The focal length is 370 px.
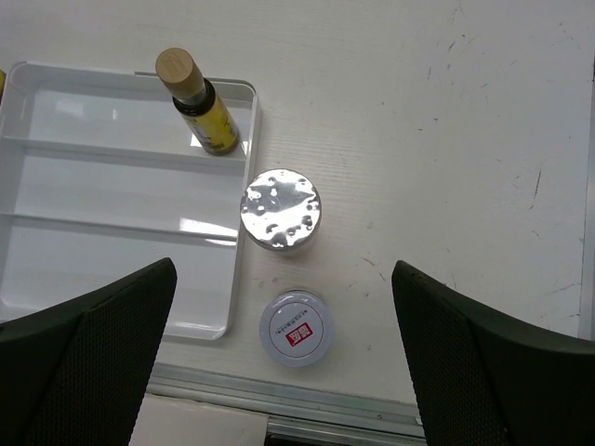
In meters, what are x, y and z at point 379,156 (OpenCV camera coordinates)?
(0.092, -0.081, 0.409)

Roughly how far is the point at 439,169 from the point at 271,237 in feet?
0.805

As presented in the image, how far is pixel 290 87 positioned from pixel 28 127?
0.304 meters

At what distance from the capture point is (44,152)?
0.410m

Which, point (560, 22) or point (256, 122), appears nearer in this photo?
point (256, 122)

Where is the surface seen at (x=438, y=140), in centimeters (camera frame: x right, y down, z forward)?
(15.9, -9.9, 40.9)

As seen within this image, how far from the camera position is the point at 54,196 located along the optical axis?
0.405m

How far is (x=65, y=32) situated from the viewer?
1.422 feet

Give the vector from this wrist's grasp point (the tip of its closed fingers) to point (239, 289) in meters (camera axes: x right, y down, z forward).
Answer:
(-0.057, 0.049, 0.246)

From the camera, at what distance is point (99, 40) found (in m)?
0.431

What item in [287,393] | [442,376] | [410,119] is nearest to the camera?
[442,376]

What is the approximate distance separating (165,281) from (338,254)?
0.896 ft

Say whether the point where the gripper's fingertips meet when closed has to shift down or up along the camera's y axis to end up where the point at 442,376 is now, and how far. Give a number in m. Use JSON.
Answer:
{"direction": "down", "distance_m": 0.023}

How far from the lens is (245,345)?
0.388m

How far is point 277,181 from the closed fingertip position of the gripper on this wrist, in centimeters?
11.8

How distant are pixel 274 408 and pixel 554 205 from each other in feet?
1.233

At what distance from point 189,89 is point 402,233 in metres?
0.258

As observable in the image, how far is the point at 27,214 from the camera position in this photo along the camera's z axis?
40.1 cm

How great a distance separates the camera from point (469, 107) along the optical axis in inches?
16.25

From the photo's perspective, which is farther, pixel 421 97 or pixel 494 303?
pixel 421 97

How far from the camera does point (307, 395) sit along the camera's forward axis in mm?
384

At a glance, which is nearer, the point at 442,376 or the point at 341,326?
the point at 442,376

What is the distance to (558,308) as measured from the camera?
38.5cm

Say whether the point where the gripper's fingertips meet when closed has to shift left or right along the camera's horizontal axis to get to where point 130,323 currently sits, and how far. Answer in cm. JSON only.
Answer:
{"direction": "left", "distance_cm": 4.6}

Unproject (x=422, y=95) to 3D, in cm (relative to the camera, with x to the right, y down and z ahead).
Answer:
(14.3, -15.3, 41.6)

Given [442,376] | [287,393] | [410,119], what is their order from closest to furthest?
[442,376], [287,393], [410,119]

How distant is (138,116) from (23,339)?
394 mm
